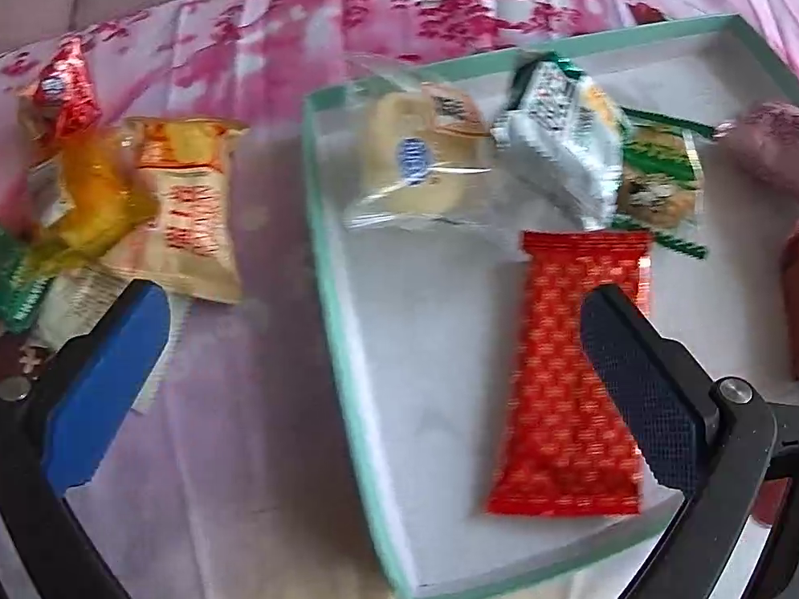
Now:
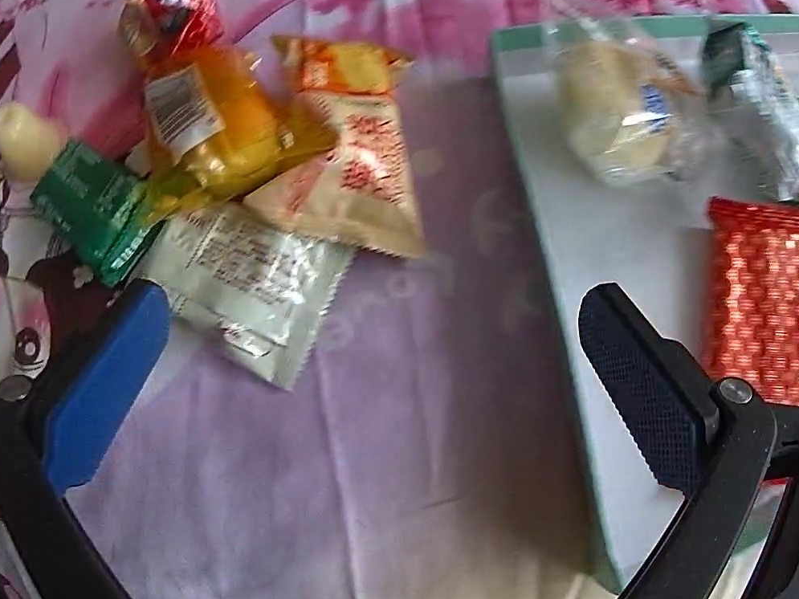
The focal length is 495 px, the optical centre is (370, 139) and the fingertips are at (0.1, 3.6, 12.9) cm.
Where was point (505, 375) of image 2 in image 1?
[311, 402]
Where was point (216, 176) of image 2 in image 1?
[74, 244]
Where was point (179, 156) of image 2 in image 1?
[44, 230]
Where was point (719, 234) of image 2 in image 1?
[531, 266]
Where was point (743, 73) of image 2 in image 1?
[512, 114]
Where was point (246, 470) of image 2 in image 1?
[119, 479]
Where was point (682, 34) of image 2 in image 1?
[493, 70]
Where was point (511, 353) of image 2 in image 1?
[320, 383]
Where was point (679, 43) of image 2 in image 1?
[489, 81]
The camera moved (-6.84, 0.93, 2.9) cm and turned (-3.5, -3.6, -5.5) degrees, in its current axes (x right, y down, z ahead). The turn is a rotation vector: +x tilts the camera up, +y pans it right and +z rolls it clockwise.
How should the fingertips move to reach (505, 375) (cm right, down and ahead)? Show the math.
Same point in image 1: (311, 402)
Lens distortion: too large to triangulate
Depth ≈ 15.7 cm
Right of the camera ≈ 4.8 cm
Down from the camera ≈ 8.4 cm
From the fingertips = (right, down, depth) - fingertips = (4.8, 8.4, 15.7) - (0.1, 3.6, 12.9) = (4.7, 4.8, 2.8) cm
Is that point where the fingertips would close? no
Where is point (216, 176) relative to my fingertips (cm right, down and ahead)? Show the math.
Same point in image 1: (74, 244)
Lens distortion: too large to triangulate
Depth ≈ 16.7 cm
Right of the camera ≈ -5.4 cm
Down from the camera ≈ 1.3 cm
From the fingertips = (right, down, depth) - fingertips = (-5.4, 1.3, 16.7) - (0.1, 3.6, 12.9) = (-5.5, -2.3, 3.8) cm
Is that point where the fingertips would close? no
